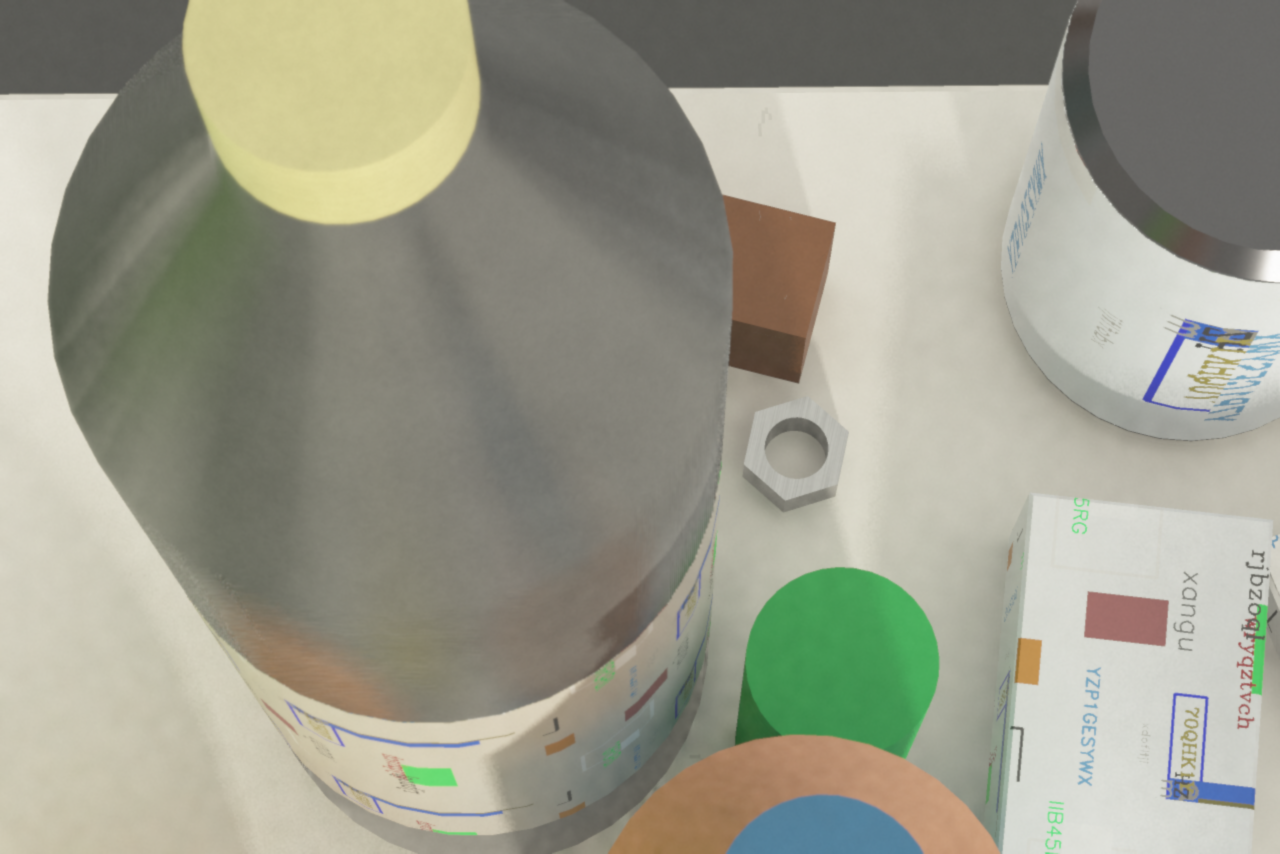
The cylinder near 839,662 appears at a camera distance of 21.1 inches.
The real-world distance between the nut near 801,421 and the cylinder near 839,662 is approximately 4.0 inches.
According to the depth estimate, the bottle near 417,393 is 14.2 inches from the camera.
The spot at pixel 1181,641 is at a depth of 23.0 inches.
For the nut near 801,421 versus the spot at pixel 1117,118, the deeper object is the nut near 801,421.
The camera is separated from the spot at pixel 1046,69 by 53.2 inches.
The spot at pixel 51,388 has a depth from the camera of 25.1 inches.
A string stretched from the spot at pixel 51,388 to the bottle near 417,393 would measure 11.6 inches.
